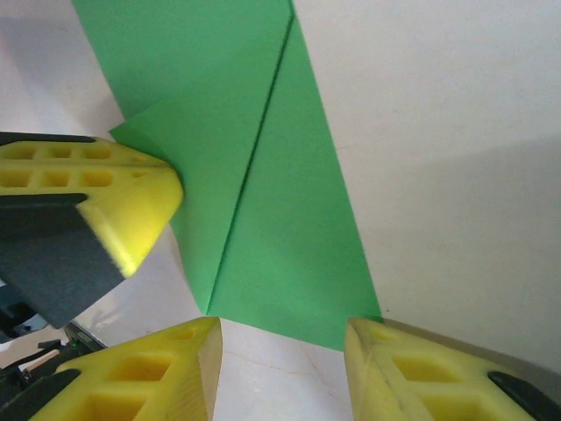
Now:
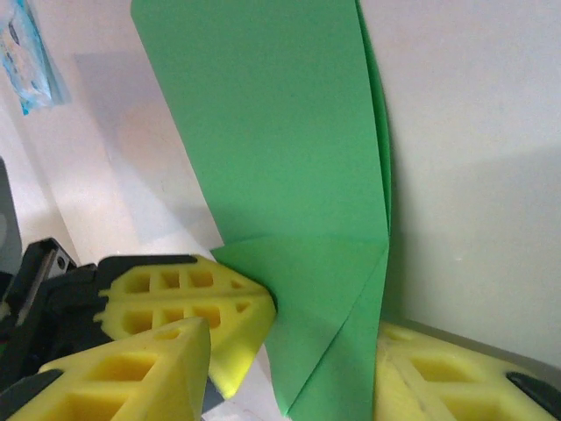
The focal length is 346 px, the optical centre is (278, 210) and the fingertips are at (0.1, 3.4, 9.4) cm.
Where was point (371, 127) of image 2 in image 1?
out of view
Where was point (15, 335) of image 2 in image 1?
out of view
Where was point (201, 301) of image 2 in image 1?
[91, 167]
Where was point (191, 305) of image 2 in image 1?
[79, 170]
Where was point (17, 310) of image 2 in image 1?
out of view
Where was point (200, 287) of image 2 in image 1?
[93, 158]
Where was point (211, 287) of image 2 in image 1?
[106, 159]
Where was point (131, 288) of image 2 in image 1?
[12, 156]
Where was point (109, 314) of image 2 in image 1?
out of view
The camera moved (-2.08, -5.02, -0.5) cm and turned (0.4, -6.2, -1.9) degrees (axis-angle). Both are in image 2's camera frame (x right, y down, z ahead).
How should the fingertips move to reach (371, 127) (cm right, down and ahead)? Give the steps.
Match in image 1: out of view, so can't triangulate
Depth ≈ 8.2 cm
Right of the camera = (x - centre x) × depth / focal length = (371 - 278) × 8.2 / 346 = 2.2 cm
Down from the camera = (y - centre y) × depth / focal length = (127 - 210) × 8.2 / 346 = -2.0 cm
Offset = (right, down, depth) - fingertips = (2.2, -2.0, 8.2) - (0.1, 3.4, 9.4) = (2.1, -5.4, -1.2) cm
Between the fingers? no
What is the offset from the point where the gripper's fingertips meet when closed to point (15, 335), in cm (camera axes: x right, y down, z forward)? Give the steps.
Match in image 1: out of view, so can't triangulate
Depth ≈ 11.4 cm
Right of the camera ≈ -8.8 cm
Down from the camera ≈ 4.2 cm
Offset = (right, down, depth) - fingertips = (-8.8, 4.2, 11.4) - (0.1, 3.4, 9.4) = (-8.9, 0.8, 2.0) cm
Between the fingers? no
